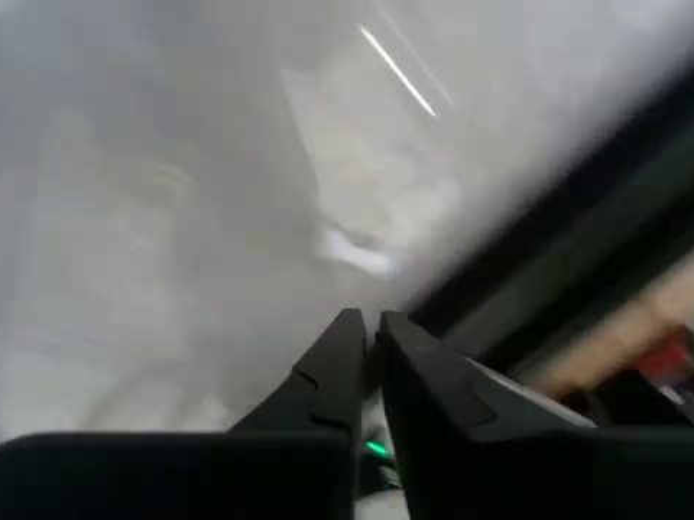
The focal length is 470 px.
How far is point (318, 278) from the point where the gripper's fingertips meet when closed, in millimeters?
30

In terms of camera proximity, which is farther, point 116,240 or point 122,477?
point 116,240

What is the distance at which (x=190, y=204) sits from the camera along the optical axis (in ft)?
0.335

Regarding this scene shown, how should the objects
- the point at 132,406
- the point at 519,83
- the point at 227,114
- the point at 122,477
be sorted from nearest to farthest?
the point at 122,477, the point at 227,114, the point at 519,83, the point at 132,406

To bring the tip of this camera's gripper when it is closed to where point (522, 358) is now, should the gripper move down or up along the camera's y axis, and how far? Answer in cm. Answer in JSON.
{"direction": "down", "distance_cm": 2.2}

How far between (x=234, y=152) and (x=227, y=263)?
1.20 inches

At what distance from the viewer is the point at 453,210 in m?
0.134

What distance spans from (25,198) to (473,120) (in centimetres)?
10.0

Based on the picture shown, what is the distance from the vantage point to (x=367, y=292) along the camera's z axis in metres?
0.144

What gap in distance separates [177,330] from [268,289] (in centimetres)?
2.7

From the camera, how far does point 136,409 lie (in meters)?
0.139

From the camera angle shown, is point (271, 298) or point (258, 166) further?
point (271, 298)

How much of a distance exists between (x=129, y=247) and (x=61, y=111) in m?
0.032

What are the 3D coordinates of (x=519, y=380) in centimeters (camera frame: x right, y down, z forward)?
(7.1, 5.0, 19.5)

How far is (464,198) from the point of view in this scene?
0.437 ft

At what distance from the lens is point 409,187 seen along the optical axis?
0.123 meters

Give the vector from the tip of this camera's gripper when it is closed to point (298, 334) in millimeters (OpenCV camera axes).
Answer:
(-23, 5, 35)

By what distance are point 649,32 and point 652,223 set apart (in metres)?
0.069

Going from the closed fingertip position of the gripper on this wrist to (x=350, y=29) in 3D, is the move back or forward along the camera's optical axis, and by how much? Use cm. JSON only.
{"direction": "back", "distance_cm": 1.9}

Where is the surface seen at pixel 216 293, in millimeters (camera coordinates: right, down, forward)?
(-34, 9, 122)

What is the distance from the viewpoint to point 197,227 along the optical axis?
0.350 ft

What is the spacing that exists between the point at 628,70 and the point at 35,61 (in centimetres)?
13.7

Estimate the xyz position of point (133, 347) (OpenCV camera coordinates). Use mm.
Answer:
(-57, 23, 123)

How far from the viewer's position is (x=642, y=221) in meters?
0.159

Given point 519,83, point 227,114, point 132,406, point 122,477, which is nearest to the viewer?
point 122,477

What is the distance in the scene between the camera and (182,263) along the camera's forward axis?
112mm
